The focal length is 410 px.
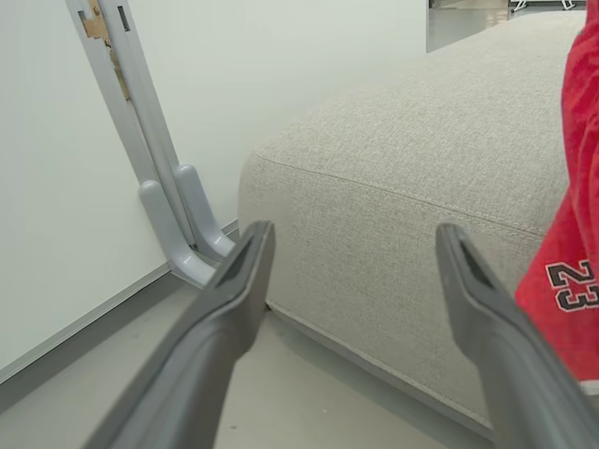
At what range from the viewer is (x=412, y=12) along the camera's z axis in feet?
3.779

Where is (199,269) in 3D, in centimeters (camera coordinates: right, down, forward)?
(-17.3, 7.8, 73.9)

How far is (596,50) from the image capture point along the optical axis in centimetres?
19.6

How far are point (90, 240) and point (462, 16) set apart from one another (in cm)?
360.5

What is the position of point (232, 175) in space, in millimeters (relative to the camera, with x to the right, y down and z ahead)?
(-132, -99, 827)

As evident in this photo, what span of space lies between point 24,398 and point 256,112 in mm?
626

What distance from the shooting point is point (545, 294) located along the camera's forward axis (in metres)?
0.253

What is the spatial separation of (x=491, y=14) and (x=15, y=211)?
3772 millimetres

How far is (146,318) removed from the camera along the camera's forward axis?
76.7cm

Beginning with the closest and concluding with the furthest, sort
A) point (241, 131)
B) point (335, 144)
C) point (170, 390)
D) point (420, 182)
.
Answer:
point (170, 390) < point (420, 182) < point (335, 144) < point (241, 131)

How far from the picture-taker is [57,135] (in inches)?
23.28

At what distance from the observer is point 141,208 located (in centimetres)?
71.1

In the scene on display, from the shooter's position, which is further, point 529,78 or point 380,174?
point 529,78

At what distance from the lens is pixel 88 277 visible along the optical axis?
2.215 ft

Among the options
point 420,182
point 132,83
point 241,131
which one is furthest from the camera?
point 241,131

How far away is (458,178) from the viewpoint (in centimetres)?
35.0

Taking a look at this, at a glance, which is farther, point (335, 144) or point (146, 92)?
point (146, 92)

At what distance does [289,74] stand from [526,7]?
341.1 centimetres

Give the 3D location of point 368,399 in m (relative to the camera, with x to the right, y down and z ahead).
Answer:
(0.096, 0.241, 0.556)

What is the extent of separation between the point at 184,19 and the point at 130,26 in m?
0.093

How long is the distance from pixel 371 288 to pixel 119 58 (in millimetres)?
509

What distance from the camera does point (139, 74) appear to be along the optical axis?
648 millimetres

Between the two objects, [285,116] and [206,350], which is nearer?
[206,350]
